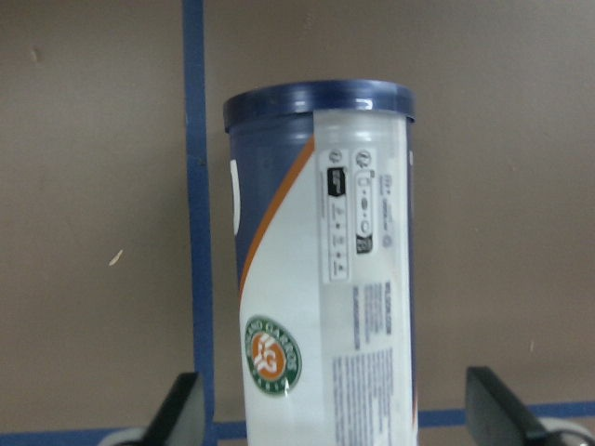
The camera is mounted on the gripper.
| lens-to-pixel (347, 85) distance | 134 millimetres. |
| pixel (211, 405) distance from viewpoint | 223 millimetres. |
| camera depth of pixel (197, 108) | 212 millimetres. |
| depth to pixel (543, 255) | 230 millimetres. |
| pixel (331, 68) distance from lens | 215 millimetres. |
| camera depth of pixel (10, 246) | 210 millimetres. |
